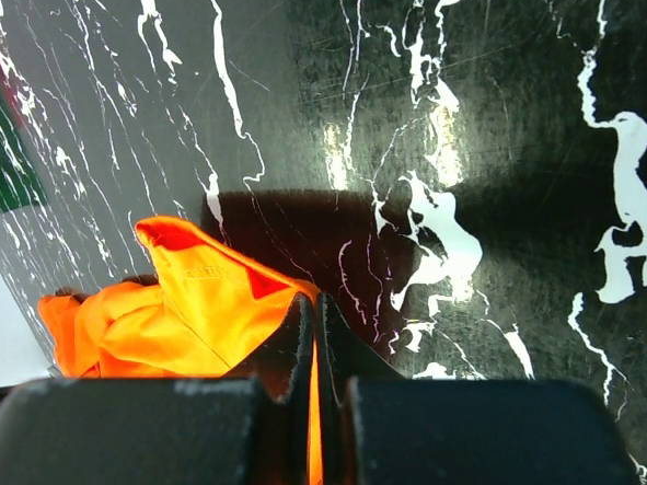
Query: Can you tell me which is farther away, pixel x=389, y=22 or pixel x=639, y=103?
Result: pixel x=389, y=22
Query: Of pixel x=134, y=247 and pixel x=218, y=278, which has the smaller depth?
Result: pixel x=218, y=278
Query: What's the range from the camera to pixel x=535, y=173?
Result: 0.119 m
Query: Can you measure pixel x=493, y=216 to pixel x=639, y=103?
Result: 0.046 m
